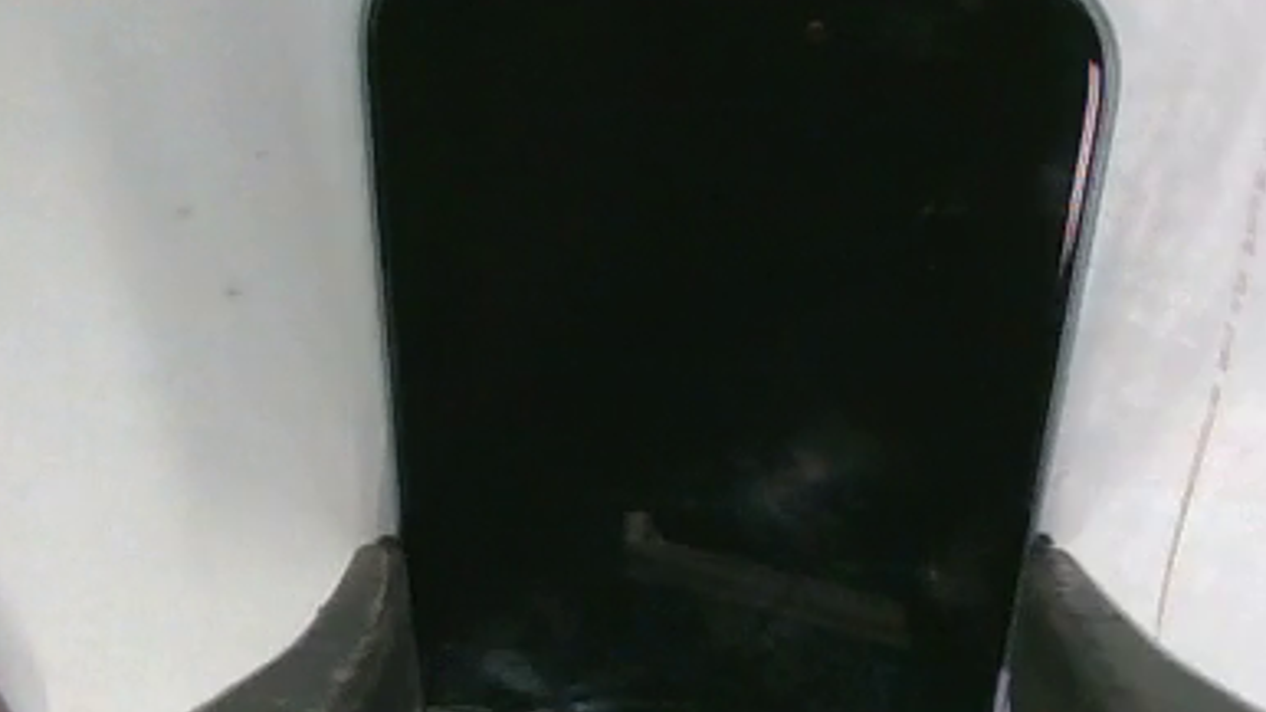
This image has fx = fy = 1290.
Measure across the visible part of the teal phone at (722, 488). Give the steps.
Actual size ≈ 7.1 cm
Edges: (395, 460), (1032, 515)
Size in pixels = √((1032 − 395)² + (515 − 460)²) = 639 px
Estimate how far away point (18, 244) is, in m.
0.14
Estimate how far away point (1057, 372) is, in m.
0.14
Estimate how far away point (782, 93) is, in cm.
12.2
